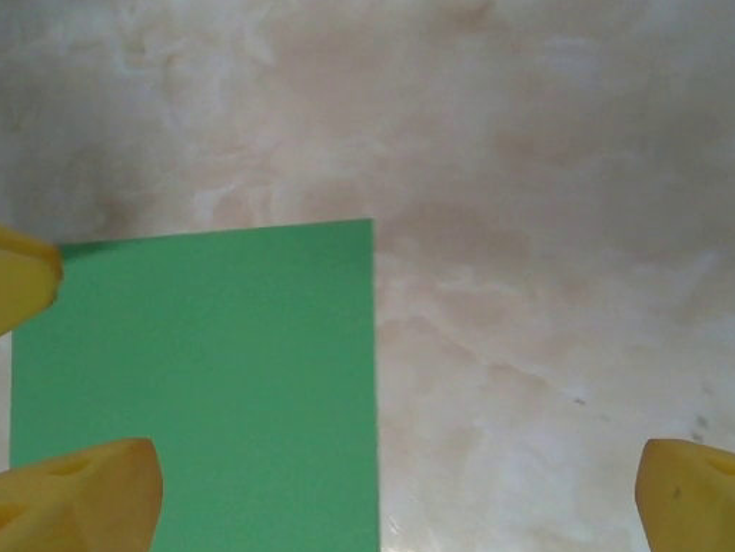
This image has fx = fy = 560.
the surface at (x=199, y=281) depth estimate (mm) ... 230
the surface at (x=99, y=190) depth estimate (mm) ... 257
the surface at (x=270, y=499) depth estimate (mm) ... 213
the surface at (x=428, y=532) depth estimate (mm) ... 185
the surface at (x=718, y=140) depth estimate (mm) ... 149
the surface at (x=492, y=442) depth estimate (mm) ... 176
